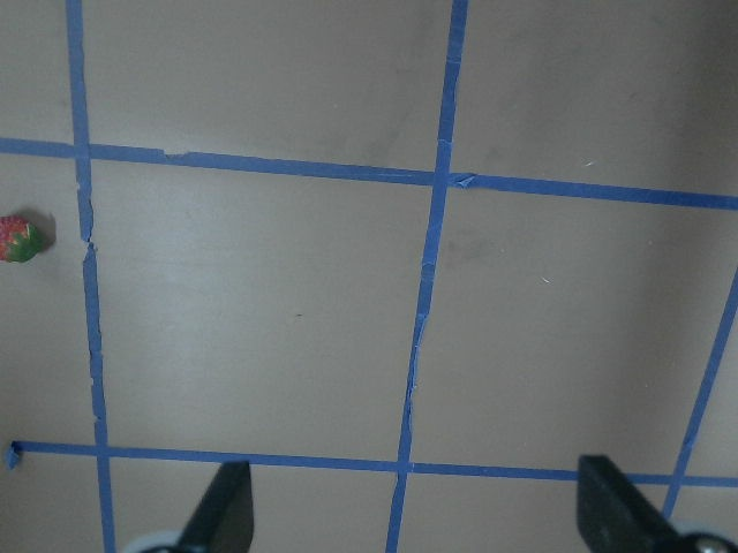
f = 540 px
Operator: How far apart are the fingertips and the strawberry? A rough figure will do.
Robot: About 32 cm.
